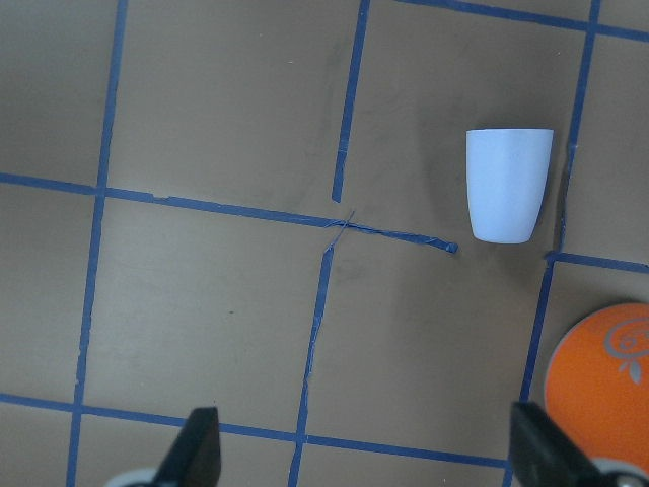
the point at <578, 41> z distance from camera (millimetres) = 484
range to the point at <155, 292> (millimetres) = 503
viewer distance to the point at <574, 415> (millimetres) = 444
